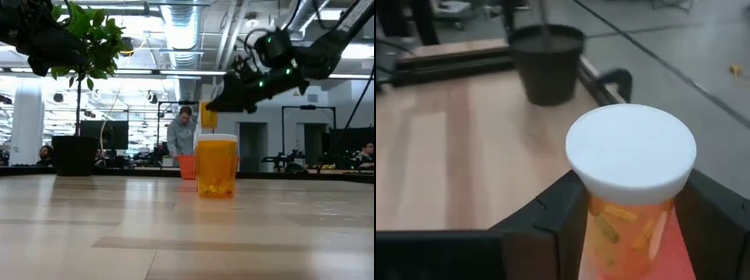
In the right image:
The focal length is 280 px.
Input: what is distance of the white cap near (631,153) to the camera
I need it in inches. Use a full sentence.
Output: From the lens, the white cap near (631,153) is about 4 inches away.
Input: Does the black pot near (550,63) have a width larger than 1.8 inches?
Output: yes
Input: What's the depth to the black pot near (550,63)? I need it in inches. Use a full sentence.
Output: The photo places the black pot near (550,63) at a depth of 15 inches.
